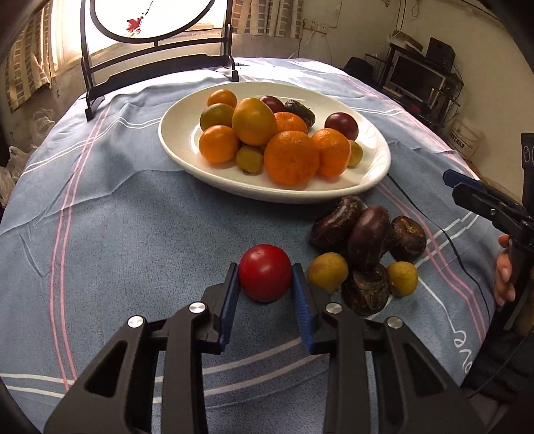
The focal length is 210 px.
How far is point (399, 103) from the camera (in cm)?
80.8
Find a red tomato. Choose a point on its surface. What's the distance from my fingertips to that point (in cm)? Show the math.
Where the fingertips would meet: at (264, 272), depth ≈ 13.1 cm
Red tomato: at (266, 273), depth ≈ 10.3 cm
Ahead = object depth - fingertip depth = 10.3 - 13.1 = -2.8 cm
Right of the fingertips ≈ 0.1 cm
Down from the fingertips ≈ -0.7 cm
Total distance = √(ahead² + right² + down²) = √((-2.8)² + 0.1² + (-0.7)²) = 2.9 cm
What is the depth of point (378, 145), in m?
0.20
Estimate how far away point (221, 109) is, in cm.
18.0
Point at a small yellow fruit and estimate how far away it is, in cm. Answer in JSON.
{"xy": [329, 268], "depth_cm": 11.4}
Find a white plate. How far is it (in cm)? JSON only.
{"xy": [179, 130], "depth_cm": 19.2}
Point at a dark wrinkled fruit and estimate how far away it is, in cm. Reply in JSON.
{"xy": [366, 292], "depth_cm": 10.9}
